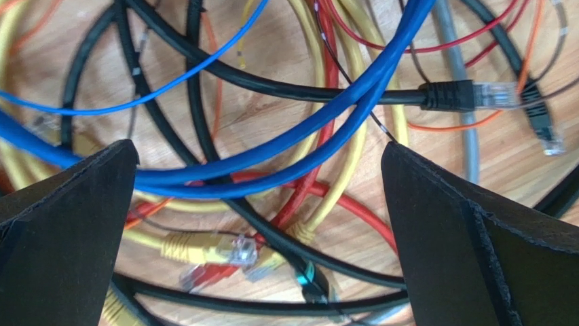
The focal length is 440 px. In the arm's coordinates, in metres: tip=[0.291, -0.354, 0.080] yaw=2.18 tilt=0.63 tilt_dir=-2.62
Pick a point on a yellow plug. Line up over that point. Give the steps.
Yellow plug: pixel (195, 248)
Going straight down, the gripper lands at: (251, 106)
Offset right in the picture: about -0.027 m
Offset up in the picture: about -0.063 m
Picture right, in the arm's axes = (cos(yaw), sin(yaw)) = (cos(2.18), sin(2.18)) = (-0.572, 0.820)
Picture up, in the arm's axes = (-sin(yaw), cos(yaw)) = (-0.820, -0.572)
Move = offset right * picture right + offset up * picture up = -0.027 * (-0.572, 0.820) + (-0.063) * (-0.820, -0.572) = (0.067, 0.014) m
New position = tip + move = (0.291, -0.354) + (0.067, 0.014) = (0.358, -0.340) m
Length of the move = sqrt(0.067^2 + 0.014^2) = 0.068 m
Already lined up (within 0.02 m)? 0.068 >= 0.02, so no
